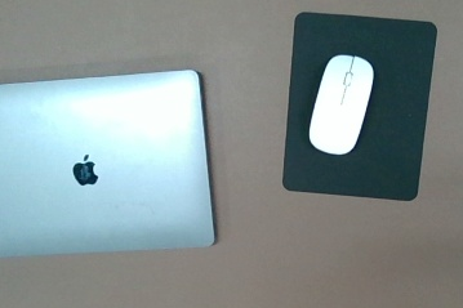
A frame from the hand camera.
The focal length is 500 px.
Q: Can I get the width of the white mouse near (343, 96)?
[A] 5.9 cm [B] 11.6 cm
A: A
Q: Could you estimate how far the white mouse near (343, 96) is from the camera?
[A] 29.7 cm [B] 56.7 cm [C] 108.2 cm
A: B
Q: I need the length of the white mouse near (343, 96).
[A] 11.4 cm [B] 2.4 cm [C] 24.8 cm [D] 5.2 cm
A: A
